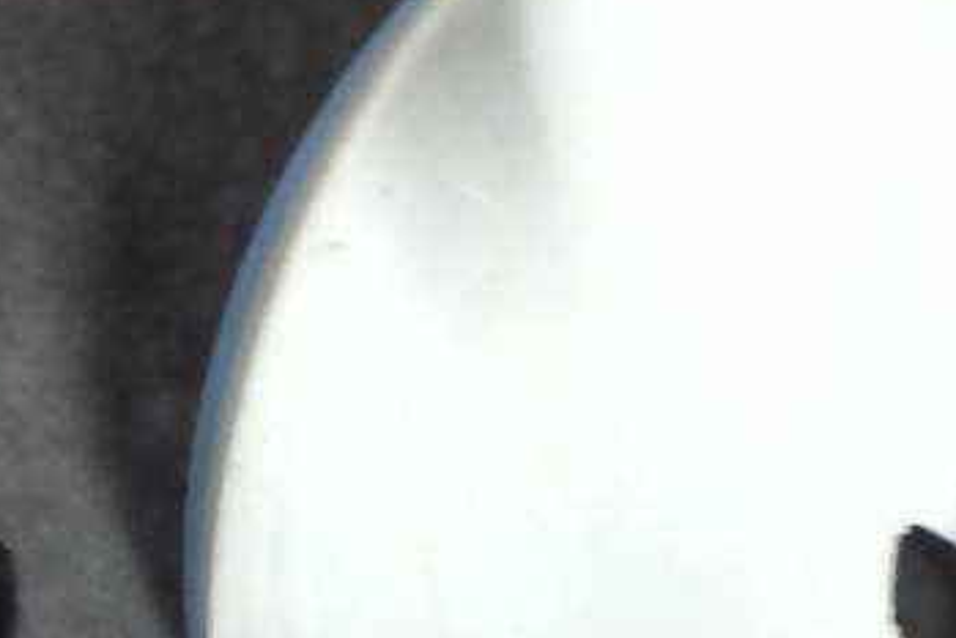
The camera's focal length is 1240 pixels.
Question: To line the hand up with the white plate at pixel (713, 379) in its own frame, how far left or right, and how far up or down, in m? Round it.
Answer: 0.04 meters to the right, 0.02 meters down.

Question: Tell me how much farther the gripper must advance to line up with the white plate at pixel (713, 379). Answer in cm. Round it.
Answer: 9 centimeters.

